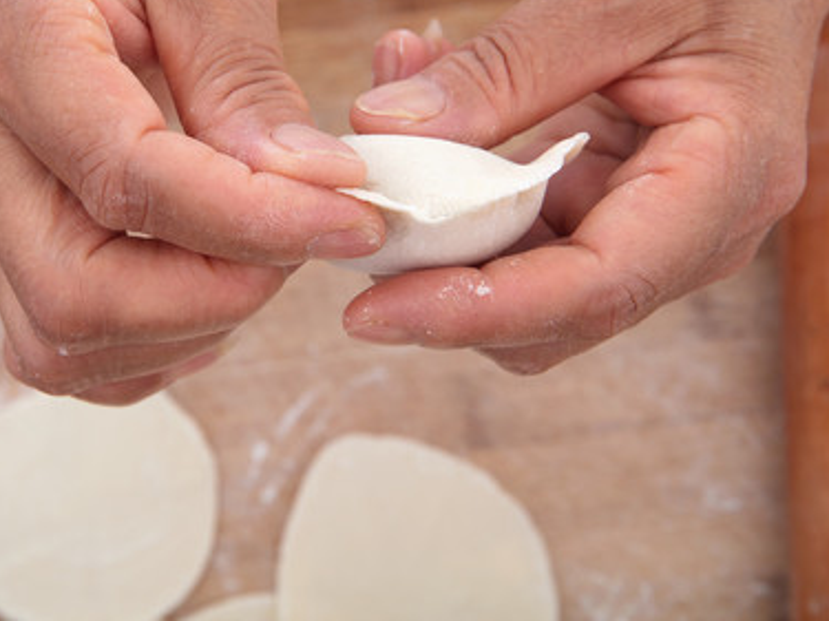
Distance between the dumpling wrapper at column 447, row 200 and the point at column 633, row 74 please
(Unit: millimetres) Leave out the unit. 70
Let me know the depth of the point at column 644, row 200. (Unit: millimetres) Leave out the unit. 296
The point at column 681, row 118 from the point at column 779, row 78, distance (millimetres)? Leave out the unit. 25
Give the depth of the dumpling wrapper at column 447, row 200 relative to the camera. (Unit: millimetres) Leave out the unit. 281
